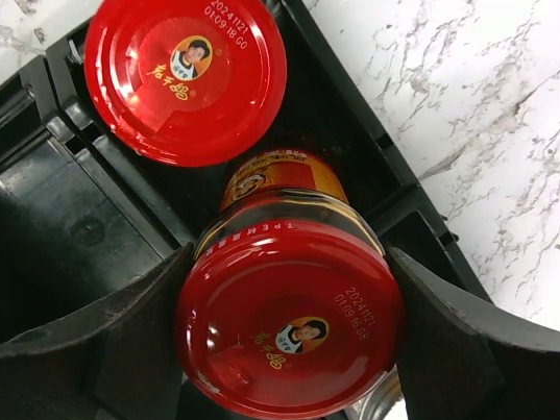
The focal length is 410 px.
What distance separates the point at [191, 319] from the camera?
Depth: 10.8 centimetres.
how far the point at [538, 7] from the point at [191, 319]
About 32.4 centimetres, straight-line.
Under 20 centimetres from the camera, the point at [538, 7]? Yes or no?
no
